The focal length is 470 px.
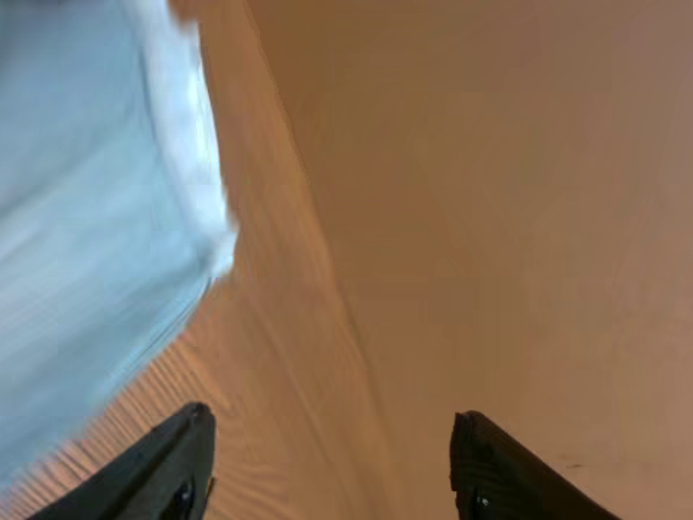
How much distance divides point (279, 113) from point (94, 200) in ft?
0.82

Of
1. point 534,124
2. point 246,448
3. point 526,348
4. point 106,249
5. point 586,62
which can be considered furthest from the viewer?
point 526,348

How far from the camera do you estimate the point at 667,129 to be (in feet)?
1.34

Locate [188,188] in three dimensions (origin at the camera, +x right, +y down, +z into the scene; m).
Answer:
(-0.110, -0.049, 0.322)

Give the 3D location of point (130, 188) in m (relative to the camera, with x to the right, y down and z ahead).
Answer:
(-0.152, -0.050, 0.326)

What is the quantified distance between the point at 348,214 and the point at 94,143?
33.3 centimetres

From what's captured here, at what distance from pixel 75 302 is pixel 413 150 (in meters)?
0.35

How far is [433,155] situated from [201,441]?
45.0 centimetres

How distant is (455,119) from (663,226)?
22.9cm

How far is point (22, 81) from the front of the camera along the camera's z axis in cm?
26.8

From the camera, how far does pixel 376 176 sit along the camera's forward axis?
538 millimetres

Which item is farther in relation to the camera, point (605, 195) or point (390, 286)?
point (390, 286)

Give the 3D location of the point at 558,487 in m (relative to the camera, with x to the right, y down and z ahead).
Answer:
(0.028, 0.031, 0.063)

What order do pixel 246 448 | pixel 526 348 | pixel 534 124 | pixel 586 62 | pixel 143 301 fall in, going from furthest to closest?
1. pixel 526 348
2. pixel 246 448
3. pixel 534 124
4. pixel 586 62
5. pixel 143 301

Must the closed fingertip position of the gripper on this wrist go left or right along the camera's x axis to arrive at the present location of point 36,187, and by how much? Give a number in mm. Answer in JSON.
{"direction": "left", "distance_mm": 185}

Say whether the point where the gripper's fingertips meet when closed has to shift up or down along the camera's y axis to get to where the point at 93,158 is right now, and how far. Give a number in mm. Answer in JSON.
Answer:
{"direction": "up", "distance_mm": 101}

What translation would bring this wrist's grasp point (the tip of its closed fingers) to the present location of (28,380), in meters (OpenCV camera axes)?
(-0.192, 0.040, 0.186)

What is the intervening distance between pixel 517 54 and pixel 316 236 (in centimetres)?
30.1

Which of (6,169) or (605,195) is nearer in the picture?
(6,169)

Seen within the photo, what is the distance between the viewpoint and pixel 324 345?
0.63 meters

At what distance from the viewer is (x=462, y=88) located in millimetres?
443

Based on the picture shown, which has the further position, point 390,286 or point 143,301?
point 390,286

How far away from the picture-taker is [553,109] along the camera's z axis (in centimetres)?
42.9

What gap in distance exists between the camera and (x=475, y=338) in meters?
0.65

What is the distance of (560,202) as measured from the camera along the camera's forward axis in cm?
48.4

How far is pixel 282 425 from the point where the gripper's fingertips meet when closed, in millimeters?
481

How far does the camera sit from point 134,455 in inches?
2.70
